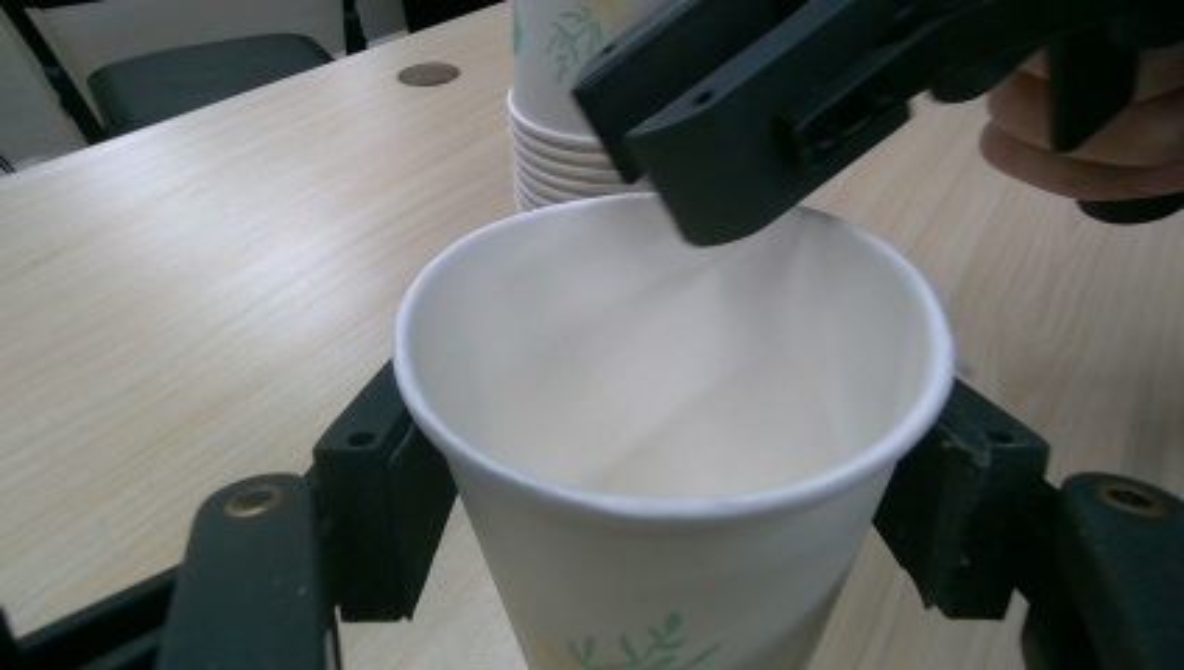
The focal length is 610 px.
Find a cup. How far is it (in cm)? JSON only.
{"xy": [671, 397], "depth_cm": 10.5}
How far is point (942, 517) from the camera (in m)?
0.071
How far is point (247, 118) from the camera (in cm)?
42.4
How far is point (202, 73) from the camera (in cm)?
104.6
